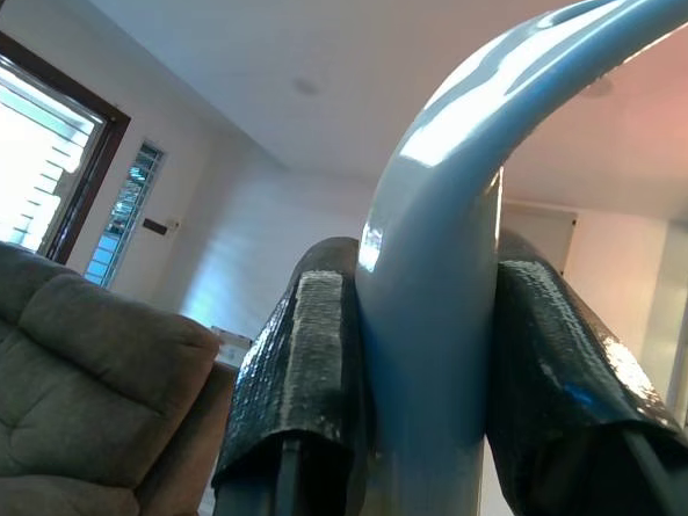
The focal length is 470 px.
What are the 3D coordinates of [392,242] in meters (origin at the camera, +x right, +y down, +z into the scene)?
(0.007, -0.002, 0.064)

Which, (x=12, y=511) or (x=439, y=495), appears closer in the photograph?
(x=439, y=495)

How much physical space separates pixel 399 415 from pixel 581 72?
55 millimetres

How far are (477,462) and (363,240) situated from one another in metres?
0.04

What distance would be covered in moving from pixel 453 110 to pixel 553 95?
0.01 meters

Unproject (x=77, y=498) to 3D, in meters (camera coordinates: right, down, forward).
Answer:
(-0.473, 0.425, 0.835)

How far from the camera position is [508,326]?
67 mm

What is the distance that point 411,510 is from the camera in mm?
79

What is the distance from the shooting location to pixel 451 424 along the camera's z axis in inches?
2.85

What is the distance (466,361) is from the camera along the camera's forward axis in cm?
6.9

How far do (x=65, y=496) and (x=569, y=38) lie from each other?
1031 millimetres

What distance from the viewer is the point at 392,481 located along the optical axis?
7.7cm

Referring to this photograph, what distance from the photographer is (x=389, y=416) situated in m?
0.07

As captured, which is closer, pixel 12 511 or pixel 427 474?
pixel 427 474

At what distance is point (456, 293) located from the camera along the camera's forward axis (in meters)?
0.06

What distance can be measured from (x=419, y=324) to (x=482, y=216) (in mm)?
17

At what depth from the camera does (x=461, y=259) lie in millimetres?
63

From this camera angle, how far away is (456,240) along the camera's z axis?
0.06 meters

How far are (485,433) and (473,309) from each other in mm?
23

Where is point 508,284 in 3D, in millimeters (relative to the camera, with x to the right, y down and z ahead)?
(24, 4, 70)
